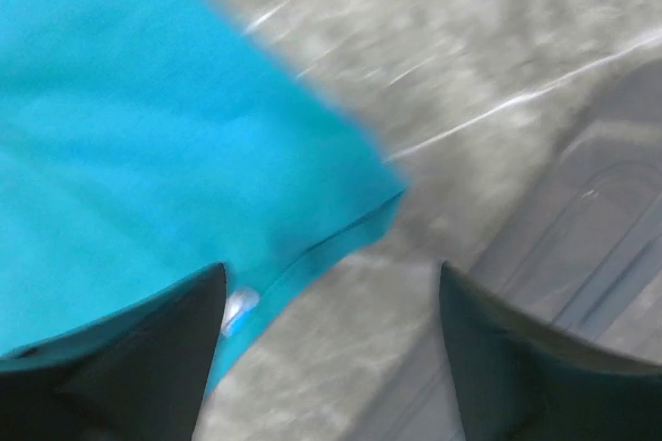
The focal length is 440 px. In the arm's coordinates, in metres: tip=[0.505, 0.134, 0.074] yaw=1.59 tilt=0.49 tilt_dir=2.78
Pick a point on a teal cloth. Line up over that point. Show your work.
Teal cloth: at (151, 151)
Spot straight below the gripper: (312, 212)
Error right in the image ≈ -0.063 m
Error up in the image ≈ 0.032 m
Image right, in the arm's axes = (cos(yaw), sin(yaw)) = (cos(1.59), sin(1.59)) = (-0.019, 1.000)
Image up, in the arm's axes = (-sin(yaw), cos(yaw)) = (-1.000, -0.019)
Move = error right × image right + error up × image up = -0.063 × (-0.019, 1.000) + 0.032 × (-1.000, -0.019) = (-0.031, -0.064) m
Goal = tip + move = (0.505, 0.134) + (-0.031, -0.064) = (0.474, 0.070) m
Distance to move = √((-0.031)² + (-0.064)²) = 0.071 m
Lined up already (within 0.02 m)? 0.071 ≥ 0.02, so no
